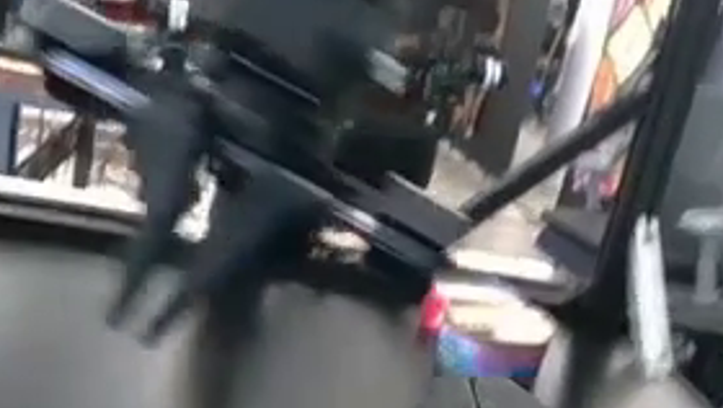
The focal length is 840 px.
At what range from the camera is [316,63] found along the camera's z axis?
312 mm

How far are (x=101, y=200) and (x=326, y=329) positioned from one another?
1.012 feet

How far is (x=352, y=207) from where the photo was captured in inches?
12.95

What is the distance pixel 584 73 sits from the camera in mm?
4453

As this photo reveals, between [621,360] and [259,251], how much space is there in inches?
20.87

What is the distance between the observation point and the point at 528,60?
15.033 ft

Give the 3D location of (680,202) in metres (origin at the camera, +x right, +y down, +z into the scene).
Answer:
(1.102, -0.003, 2.846)

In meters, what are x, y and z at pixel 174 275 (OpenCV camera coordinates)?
(-0.071, 0.028, 0.324)

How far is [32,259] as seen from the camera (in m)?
0.706

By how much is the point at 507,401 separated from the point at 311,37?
0.757 ft

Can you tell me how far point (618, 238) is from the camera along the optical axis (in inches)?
33.09

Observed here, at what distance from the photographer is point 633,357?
0.768 m

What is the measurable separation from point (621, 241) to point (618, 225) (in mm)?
16

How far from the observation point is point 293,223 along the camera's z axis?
0.324 metres

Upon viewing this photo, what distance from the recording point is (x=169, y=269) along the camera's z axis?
1.065ft

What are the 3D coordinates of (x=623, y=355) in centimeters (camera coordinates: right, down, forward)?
(24.8, 14.3, 77.1)
